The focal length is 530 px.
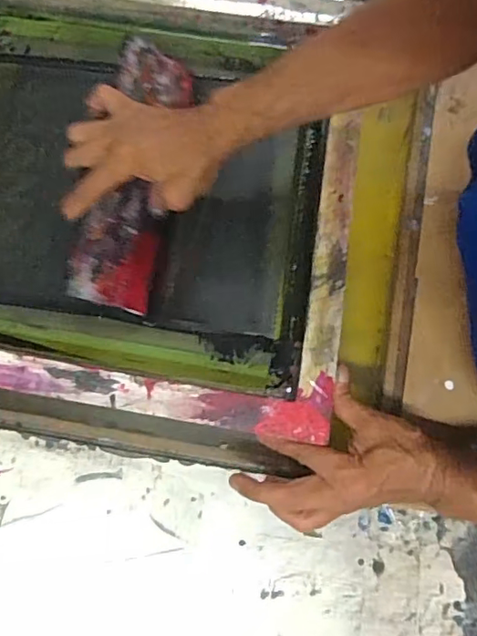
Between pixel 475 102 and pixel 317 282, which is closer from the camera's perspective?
pixel 317 282

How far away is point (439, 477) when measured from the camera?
436 mm

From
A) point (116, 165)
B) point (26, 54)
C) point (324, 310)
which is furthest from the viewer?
point (26, 54)

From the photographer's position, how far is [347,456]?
437 millimetres

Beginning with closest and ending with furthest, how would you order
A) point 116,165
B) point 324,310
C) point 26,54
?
point 116,165 → point 324,310 → point 26,54

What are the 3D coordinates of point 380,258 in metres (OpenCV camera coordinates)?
(0.146, -0.067, 0.553)

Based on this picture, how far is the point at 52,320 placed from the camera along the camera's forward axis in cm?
48.5

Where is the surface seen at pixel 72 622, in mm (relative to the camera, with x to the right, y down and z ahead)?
(-145, 257, 483)

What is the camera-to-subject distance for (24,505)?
1.577 feet

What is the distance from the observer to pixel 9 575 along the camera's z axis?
47.9cm

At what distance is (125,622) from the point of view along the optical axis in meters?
0.483

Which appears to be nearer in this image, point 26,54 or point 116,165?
point 116,165

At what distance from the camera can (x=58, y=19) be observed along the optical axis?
50.4 cm

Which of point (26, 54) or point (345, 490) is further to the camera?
point (26, 54)

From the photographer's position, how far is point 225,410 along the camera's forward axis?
446mm

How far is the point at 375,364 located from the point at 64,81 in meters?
0.420

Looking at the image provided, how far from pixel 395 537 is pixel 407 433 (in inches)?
4.13

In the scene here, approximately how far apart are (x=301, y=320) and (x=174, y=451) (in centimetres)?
16.6

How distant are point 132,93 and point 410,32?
0.238m

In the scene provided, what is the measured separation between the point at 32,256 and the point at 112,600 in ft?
1.022

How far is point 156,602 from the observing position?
0.483m

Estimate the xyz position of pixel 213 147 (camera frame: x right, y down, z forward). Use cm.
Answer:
(-2.0, -13.9, 40.8)

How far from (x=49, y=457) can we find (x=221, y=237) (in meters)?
0.254
